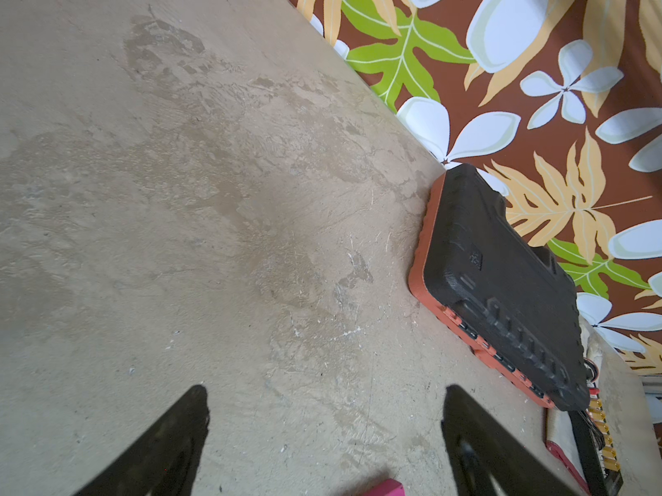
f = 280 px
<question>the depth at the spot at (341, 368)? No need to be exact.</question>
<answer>9 inches</answer>
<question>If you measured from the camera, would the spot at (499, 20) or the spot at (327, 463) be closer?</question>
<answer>The spot at (327, 463)</answer>
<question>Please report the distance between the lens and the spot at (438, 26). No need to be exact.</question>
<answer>14 inches</answer>
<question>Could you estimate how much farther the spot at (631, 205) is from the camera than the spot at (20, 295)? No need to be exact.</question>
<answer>11 inches</answer>
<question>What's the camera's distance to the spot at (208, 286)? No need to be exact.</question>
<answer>8 inches</answer>
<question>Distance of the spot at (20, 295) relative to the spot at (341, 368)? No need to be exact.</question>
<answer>8 inches</answer>
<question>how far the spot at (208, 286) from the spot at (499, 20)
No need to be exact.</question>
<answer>17 inches</answer>
